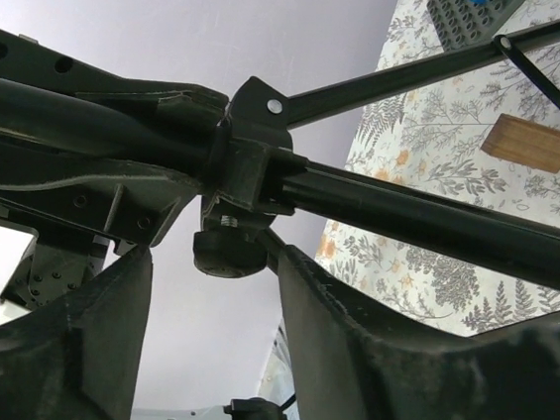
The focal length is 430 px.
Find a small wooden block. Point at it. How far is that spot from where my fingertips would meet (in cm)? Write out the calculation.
Where the fingertips would meet: at (214, 253), depth ≈ 14.9 cm
Small wooden block: at (520, 142), depth ≈ 30.7 cm
Forward = object depth - fingertip depth = 30.7 - 14.9 = 15.8 cm
Right of the fingertips ≈ 22.0 cm
Down from the fingertips ≈ -6.1 cm
Straight-line distance = √(forward² + right² + down²) = √(15.8² + 22.0² + (-6.1)²) = 27.8 cm
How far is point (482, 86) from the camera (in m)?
0.42
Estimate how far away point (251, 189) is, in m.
0.13
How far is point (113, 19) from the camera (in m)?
0.63
